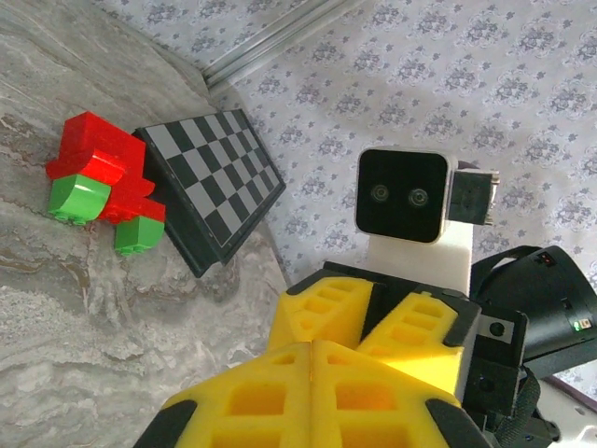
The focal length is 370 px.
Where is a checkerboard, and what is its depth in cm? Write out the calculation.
Pixel: (212, 159)
Edge pixels: (190, 118), (240, 244)
Span in the image = sqrt((240 - 190)^2 + (244 - 118)^2) = 136 px
Actual span ≈ 19.0 cm
Distance = focal length * actual span / span in the image = 370 * 19.0 / 136 = 51.7 cm
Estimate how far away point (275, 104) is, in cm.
76.0
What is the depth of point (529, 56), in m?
0.613
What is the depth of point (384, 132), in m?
0.694
